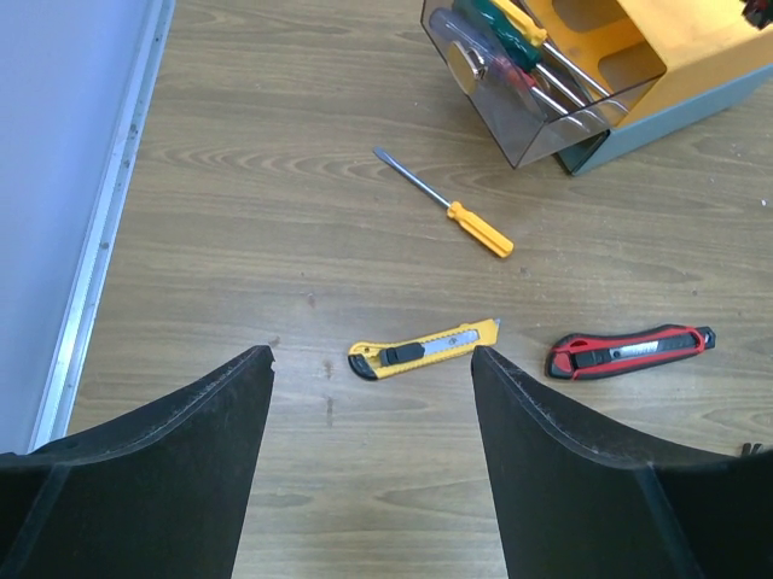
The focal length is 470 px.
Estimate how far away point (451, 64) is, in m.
0.363
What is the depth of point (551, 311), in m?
0.424
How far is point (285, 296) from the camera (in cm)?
40.2
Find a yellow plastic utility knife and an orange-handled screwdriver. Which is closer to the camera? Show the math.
Yellow plastic utility knife: at (371, 361), depth ≈ 38.6 cm
Orange-handled screwdriver: at (465, 217), depth ≈ 42.5 cm
Compare the depths: 38.6 < 42.5
Closer: yellow plastic utility knife
